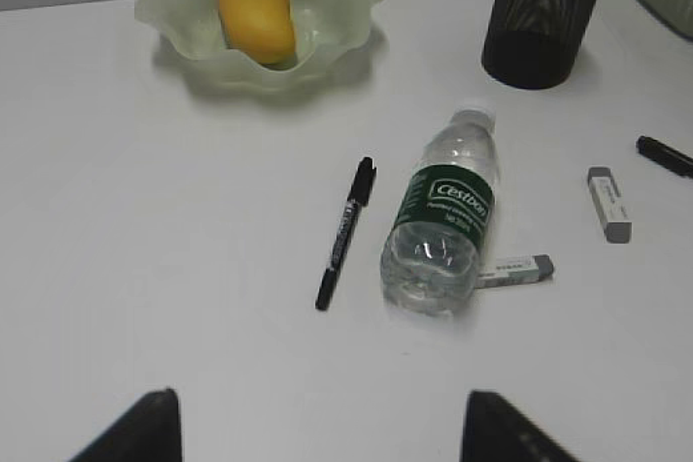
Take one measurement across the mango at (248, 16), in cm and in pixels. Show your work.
Physical span ≈ 6.0 cm
Edges: (221, 20), (290, 12)
Span in pixels = √((290 - 221)² + (20 - 12)²) = 69 px
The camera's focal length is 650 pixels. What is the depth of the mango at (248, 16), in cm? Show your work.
Distance from the camera = focal length × physical span / span in pixels = 650 × 6.0 / 69 = 56.5 cm
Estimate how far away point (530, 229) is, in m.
0.462
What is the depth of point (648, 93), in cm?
55.7
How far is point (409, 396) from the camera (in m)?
0.382
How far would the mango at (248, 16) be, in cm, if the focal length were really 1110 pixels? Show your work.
Distance from the camera = focal length × physical span / span in pixels = 1110 × 6.0 / 69 = 96.5 cm
